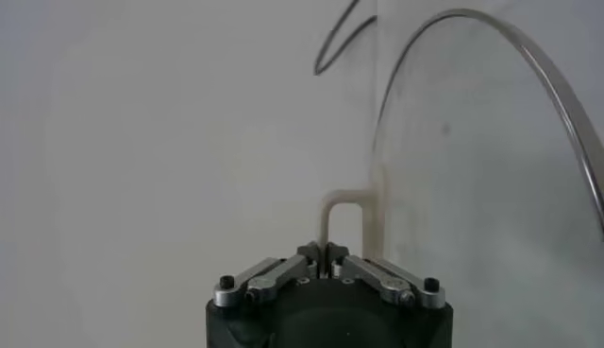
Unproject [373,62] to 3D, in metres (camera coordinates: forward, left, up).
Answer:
(0.548, -0.123, 0.198)

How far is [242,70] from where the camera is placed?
54.8 centimetres

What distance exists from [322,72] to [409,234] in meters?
0.312

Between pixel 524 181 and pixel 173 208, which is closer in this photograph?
pixel 524 181

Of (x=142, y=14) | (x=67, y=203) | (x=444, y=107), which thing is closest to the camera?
(x=444, y=107)

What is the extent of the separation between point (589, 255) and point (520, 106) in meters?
0.102

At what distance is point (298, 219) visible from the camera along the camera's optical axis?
0.578 m

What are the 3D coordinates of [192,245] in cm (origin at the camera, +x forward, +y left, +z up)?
(57.7, 20.8, -13.0)

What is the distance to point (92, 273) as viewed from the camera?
0.582 meters

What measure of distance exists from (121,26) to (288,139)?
0.347 m

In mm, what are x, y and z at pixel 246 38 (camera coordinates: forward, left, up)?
(542, 100, 239)

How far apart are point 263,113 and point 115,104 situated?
0.873ft

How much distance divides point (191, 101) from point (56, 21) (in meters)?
0.270

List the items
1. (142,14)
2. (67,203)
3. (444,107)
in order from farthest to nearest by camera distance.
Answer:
1. (67,203)
2. (142,14)
3. (444,107)

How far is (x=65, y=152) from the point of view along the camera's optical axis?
56.0 cm

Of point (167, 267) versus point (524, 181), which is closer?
point (524, 181)

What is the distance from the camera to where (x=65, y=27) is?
538mm

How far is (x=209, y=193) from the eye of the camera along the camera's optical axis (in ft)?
1.874

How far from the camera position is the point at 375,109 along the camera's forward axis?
1.823ft

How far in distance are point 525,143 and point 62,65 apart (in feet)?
2.265

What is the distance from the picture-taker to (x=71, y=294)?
0.584 metres

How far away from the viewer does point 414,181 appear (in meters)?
0.424

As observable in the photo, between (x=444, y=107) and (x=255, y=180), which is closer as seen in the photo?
(x=444, y=107)
